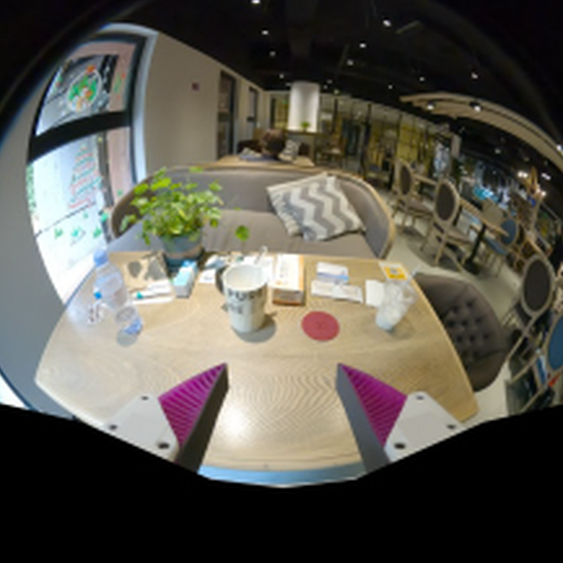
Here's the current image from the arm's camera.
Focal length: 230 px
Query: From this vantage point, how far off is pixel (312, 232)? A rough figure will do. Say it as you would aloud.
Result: one hundred twenty-nine centimetres
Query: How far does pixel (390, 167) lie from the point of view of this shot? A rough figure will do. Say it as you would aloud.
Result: five hundred eleven centimetres
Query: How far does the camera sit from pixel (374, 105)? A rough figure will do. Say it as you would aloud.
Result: four hundred fourteen centimetres
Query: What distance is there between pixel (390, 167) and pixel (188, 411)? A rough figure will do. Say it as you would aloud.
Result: six hundred sixty-eight centimetres
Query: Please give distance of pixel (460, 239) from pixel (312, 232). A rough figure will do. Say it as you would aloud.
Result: one hundred eighty-seven centimetres
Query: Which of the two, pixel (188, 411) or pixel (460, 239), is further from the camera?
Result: pixel (460, 239)
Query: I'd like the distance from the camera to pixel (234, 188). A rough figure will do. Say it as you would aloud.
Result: one hundred forty-seven centimetres
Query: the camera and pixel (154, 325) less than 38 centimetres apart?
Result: no
